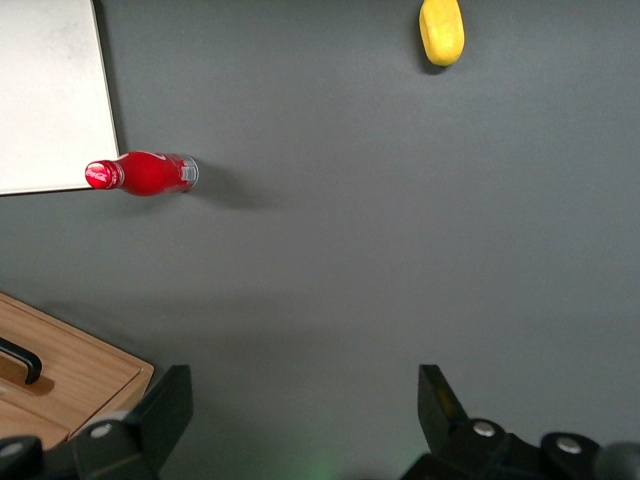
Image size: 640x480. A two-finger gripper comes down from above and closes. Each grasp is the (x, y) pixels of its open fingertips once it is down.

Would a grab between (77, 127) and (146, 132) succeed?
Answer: No

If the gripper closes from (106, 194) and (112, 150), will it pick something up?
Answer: Yes

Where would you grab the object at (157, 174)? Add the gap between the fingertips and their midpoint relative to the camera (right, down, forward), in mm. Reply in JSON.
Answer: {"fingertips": [[114, 148], [128, 198]], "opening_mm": 52, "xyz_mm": [-208, -69, 392]}

